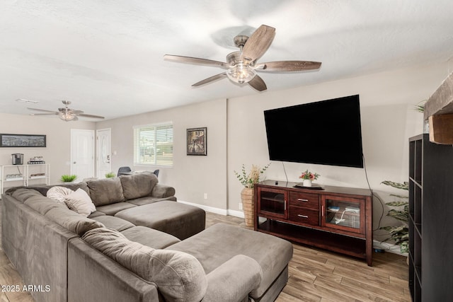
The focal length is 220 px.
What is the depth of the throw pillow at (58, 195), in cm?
266.8
